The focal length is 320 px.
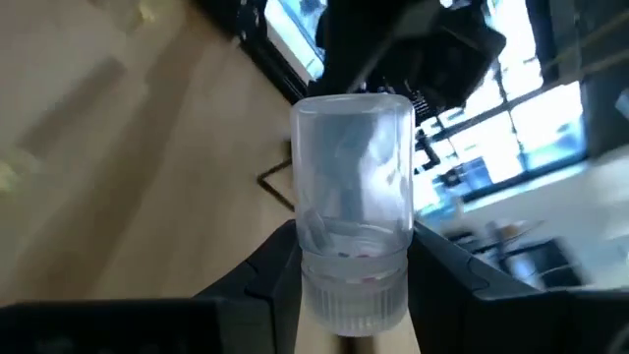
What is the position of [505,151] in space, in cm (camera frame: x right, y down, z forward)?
(238.5, -32.9, 409.6)

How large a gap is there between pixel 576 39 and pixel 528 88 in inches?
24.35

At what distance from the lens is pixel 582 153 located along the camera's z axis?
3869 millimetres

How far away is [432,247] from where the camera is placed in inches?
3.21

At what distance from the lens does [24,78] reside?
0.23 metres

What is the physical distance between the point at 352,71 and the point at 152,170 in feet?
0.66

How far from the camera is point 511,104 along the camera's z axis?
3.79 meters

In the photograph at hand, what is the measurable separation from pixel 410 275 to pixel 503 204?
479.3cm

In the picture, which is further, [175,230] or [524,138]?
[524,138]

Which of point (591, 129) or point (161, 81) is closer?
point (161, 81)

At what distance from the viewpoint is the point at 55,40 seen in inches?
10.10

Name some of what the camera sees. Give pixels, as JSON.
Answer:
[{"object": "small clear bottle", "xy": [351, 236]}]

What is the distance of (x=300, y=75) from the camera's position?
2.193 feet

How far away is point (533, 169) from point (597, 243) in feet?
3.64

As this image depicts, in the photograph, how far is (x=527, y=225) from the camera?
4.08 metres

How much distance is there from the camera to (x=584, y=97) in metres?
3.57

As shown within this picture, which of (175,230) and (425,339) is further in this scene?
(175,230)

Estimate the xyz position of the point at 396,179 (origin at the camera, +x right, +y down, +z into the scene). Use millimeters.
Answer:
(21, 1, 87)
